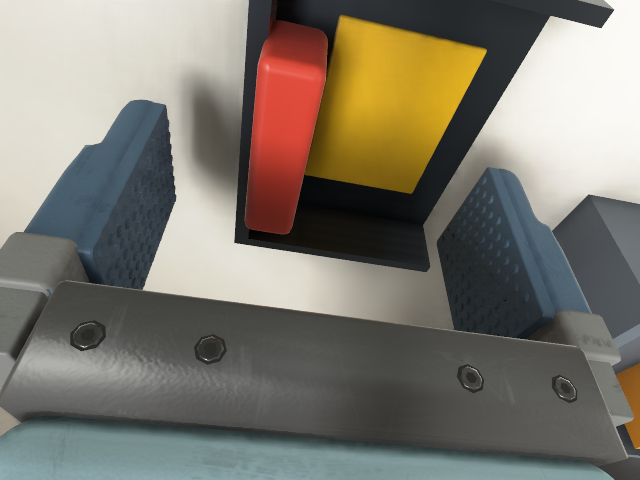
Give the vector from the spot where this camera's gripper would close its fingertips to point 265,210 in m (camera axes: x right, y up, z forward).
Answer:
(-0.018, -0.009, -0.005)

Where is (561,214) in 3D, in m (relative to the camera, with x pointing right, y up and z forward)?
(0.106, 0.011, 0.175)

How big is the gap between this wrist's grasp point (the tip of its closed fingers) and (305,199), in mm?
40

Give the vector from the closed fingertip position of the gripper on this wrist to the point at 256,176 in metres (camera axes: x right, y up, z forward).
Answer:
(-0.019, 0.000, -0.016)

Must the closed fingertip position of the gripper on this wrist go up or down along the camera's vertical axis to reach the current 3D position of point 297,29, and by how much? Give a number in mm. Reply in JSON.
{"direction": "up", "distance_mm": 35}

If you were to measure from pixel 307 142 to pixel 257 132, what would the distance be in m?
0.013

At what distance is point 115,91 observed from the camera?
0.449 ft

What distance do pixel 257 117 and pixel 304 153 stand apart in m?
0.016

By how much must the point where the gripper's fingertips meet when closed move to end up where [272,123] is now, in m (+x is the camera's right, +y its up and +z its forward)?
(-0.013, 0.011, -0.030)

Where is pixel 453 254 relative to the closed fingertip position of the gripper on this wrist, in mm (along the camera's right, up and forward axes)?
(44, -23, 5)

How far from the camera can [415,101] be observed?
0.429ft

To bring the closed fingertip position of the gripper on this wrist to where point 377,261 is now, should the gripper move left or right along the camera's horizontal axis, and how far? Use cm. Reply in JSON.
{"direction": "right", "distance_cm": 2.3}

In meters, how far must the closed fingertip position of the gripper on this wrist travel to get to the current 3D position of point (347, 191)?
0.036

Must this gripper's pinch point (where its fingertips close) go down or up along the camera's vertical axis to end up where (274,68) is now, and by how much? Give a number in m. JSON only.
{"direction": "up", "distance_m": 0.020}

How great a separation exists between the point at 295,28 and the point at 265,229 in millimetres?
60

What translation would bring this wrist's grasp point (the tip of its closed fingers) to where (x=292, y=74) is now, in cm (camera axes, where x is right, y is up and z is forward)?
(-0.7, 1.9, -4.0)

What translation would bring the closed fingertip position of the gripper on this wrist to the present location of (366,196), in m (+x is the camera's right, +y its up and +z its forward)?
(0.018, 0.000, 0.037)

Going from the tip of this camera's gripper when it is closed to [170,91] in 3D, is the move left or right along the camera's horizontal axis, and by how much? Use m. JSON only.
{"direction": "left", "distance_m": 0.052}

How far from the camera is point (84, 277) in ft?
0.265

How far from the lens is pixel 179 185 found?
6.68 inches
